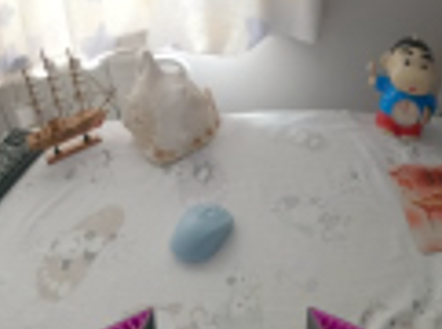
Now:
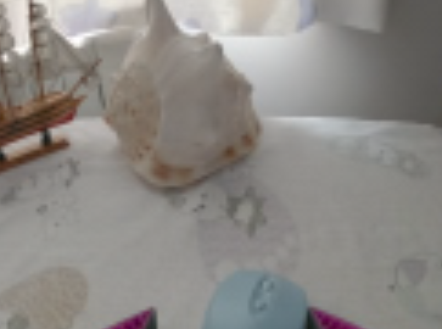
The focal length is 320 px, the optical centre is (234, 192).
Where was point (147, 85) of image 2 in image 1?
[148, 108]
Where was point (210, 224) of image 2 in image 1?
[184, 182]
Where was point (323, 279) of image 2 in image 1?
[237, 205]
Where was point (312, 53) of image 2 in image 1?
[266, 58]
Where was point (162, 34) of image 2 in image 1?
[154, 78]
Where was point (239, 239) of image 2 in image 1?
[198, 188]
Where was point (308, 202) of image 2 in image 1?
[238, 168]
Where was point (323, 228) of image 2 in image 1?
[243, 181]
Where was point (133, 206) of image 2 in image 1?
[145, 174]
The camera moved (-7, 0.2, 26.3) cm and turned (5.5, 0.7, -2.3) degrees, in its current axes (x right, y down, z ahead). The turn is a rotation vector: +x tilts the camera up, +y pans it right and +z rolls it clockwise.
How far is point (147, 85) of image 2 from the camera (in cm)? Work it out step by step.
Same point in image 1: (148, 108)
Lens distortion: too large to triangulate
Estimated depth ≈ 29.7 cm
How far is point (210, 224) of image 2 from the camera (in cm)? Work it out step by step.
Same point in image 1: (184, 182)
Lens distortion: small
With the camera's turn undone = (184, 182) rotated by (-5.5, -0.7, 2.3) degrees = (180, 211)
Shift in x = 180 - 210 = -30 px
Pixels from centre = 180 - 234 = -54 px
Depth = (focal length × move right - pixels from centre × move ahead) / shift = (320 × (-7) - (-54) × 26.3) / (-30) = (-2240 - (-1420.2)) / (-30) = -819.8 / (-30) = 27.3 cm
